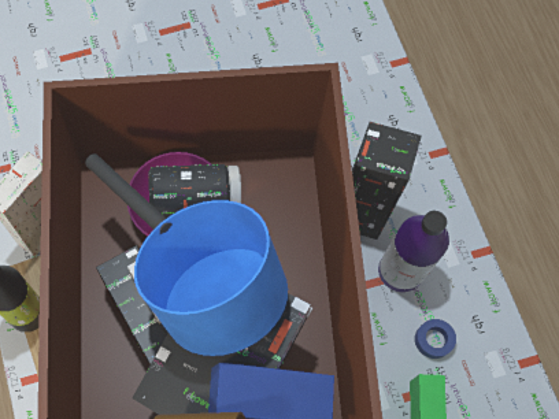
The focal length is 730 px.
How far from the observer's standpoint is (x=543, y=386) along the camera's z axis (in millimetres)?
1096

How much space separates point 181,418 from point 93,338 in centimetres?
28.7

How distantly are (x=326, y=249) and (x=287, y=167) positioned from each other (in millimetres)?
165

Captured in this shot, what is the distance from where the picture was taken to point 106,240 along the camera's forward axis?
113.7 cm

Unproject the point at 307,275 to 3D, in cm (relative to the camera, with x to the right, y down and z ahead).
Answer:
(4.2, 10.3, 113.6)

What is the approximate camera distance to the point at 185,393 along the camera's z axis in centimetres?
93.3

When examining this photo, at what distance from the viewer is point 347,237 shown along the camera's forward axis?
956mm

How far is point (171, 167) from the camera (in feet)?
3.296

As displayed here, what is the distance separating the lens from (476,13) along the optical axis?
2129mm

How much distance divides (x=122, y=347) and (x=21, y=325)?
0.502 feet

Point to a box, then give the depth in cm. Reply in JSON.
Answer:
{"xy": [21, 203], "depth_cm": 99.0}

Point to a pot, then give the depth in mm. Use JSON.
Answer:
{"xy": [206, 270], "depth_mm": 966}

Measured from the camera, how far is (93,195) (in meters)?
1.167

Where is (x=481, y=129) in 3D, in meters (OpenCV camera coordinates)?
(0.509, -0.198, 1.984)

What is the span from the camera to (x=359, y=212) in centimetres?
110.4
